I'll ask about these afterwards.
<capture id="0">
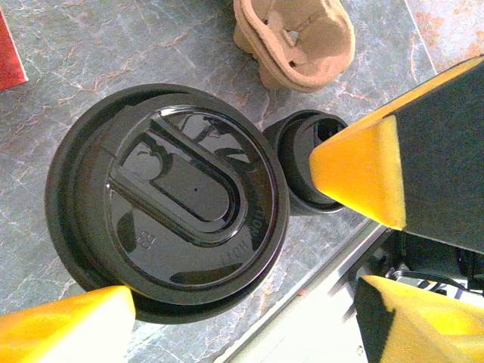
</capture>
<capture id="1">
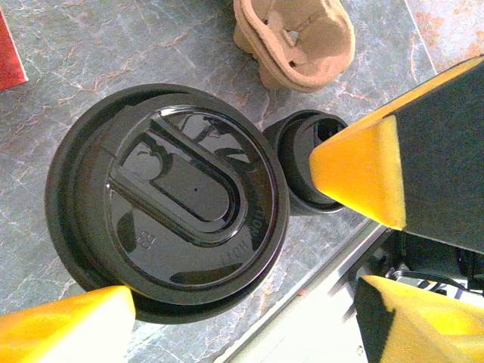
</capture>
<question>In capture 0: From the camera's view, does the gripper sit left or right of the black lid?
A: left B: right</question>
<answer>B</answer>
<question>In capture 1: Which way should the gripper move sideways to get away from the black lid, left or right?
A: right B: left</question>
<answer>A</answer>
